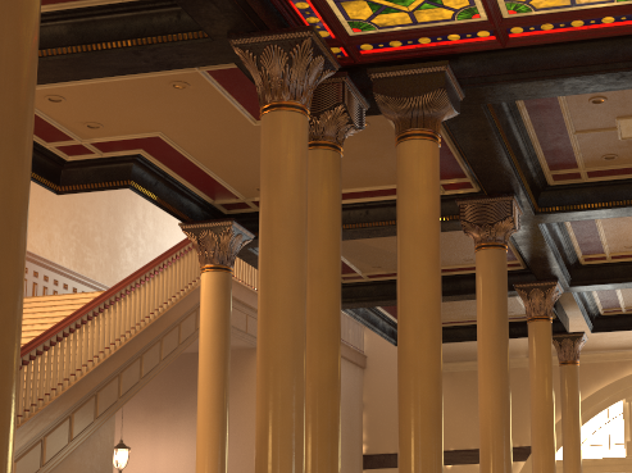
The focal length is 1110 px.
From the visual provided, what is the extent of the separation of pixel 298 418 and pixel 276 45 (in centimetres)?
275

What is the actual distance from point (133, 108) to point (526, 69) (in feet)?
12.3

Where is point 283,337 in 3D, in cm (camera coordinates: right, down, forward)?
(-20, 72, 804)

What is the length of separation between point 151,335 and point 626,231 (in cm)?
664

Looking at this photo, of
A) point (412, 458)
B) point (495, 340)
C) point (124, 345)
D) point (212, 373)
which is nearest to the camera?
point (412, 458)

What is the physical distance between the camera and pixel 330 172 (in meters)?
9.23

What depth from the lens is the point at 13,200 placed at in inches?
133

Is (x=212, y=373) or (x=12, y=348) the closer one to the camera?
(x=12, y=348)

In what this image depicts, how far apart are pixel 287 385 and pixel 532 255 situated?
730 cm

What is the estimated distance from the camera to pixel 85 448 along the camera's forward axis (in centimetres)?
1415

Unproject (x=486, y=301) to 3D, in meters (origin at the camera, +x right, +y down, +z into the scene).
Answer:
(1.86, 0.70, 11.98)

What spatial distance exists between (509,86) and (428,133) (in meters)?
0.90

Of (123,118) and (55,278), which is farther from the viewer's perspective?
(55,278)

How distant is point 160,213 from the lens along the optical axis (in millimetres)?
25393

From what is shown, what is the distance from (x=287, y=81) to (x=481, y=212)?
13.8 feet

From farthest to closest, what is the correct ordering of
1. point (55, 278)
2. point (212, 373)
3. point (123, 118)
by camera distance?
1. point (55, 278)
2. point (212, 373)
3. point (123, 118)

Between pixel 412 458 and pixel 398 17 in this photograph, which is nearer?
pixel 412 458

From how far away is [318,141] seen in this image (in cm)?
927

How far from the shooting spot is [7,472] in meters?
3.22

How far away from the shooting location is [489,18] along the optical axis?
8799 mm

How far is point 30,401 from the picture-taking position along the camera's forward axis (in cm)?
1307

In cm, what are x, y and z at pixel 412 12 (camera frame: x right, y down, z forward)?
(74, -173, 880)

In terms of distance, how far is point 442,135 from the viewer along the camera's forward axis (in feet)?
36.9
